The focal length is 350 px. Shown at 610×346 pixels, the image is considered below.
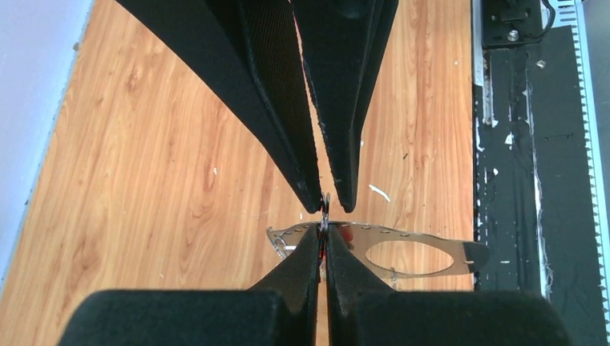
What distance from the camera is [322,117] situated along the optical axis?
0.291ft

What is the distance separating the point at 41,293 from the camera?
547 mm

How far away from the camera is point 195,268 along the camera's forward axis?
479mm

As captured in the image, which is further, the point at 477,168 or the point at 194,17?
the point at 477,168

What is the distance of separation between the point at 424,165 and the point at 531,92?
6.13 inches

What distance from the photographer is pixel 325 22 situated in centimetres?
6.9

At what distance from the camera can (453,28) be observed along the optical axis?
1.533 feet

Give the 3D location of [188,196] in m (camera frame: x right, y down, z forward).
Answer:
(-0.170, 0.034, 0.517)

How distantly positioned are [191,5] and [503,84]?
45.5 centimetres

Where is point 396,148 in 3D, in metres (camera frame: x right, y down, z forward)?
(0.118, -0.031, 0.442)

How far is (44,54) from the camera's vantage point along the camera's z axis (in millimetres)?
663

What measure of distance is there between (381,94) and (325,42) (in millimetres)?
419

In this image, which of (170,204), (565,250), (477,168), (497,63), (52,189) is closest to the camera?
(565,250)

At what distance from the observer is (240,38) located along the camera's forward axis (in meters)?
0.076

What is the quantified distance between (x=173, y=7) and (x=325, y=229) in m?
0.089

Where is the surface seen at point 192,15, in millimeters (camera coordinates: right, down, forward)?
(-22, -30, 69)

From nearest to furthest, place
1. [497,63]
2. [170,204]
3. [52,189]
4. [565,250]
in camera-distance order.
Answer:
[565,250] < [497,63] < [170,204] < [52,189]

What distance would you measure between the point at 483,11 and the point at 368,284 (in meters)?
0.503

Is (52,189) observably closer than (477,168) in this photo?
No

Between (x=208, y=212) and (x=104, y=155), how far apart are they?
23.3cm

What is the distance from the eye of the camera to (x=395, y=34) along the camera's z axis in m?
0.492

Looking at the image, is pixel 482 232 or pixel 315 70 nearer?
pixel 315 70

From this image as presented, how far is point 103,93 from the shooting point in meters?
0.639
